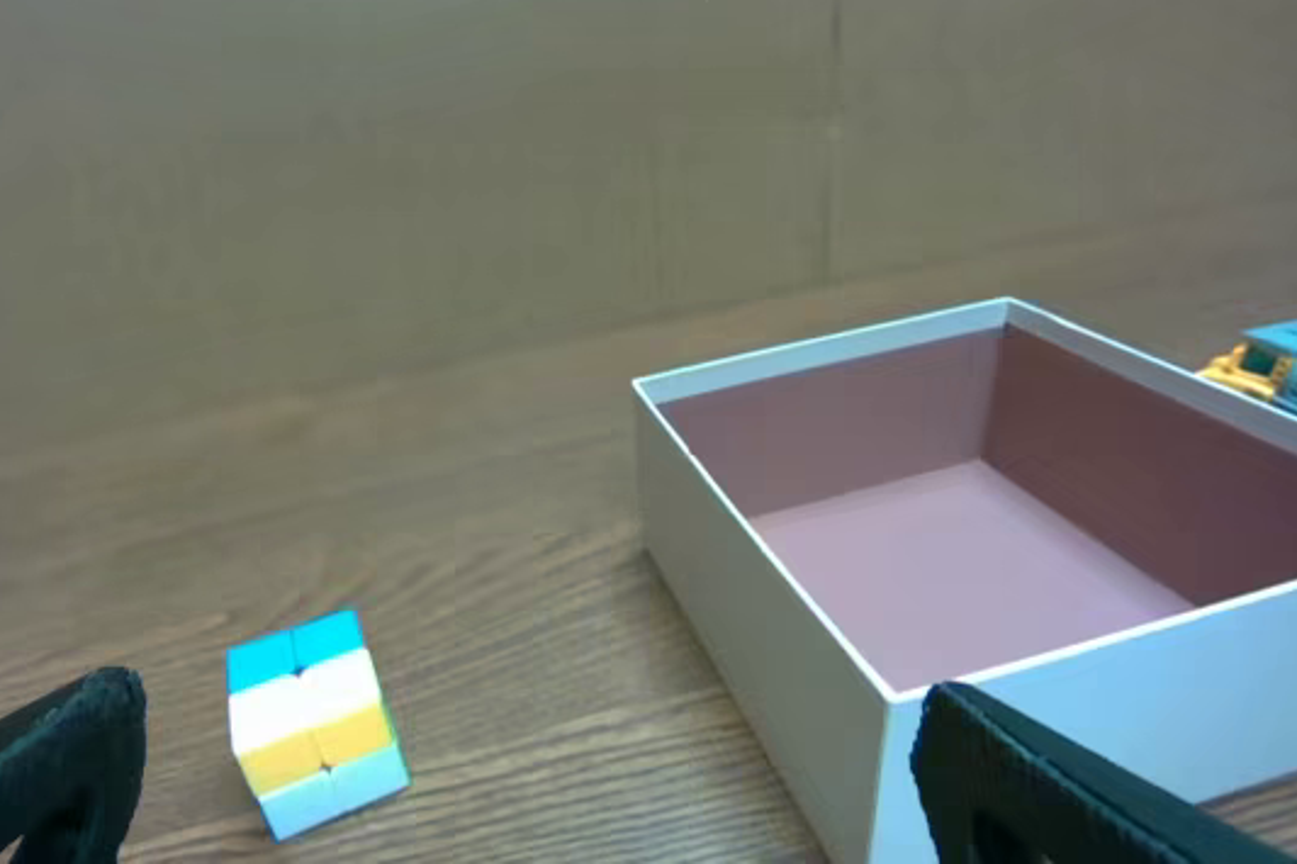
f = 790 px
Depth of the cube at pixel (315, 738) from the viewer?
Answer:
Close to 10.2 inches.
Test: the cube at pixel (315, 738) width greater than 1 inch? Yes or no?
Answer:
Yes
